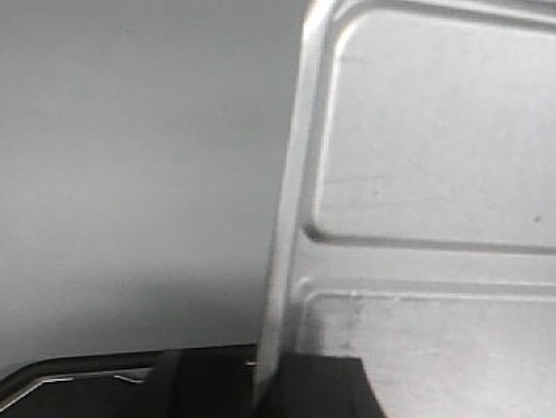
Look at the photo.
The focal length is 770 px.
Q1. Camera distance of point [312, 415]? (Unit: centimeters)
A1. 10.4 centimeters

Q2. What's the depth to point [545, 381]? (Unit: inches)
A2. 6.4 inches

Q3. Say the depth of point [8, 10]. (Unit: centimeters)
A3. 86.7 centimeters

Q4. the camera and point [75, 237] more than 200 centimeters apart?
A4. no

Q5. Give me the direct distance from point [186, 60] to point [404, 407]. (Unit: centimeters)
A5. 91.3 centimeters

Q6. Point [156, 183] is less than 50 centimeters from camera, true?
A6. no

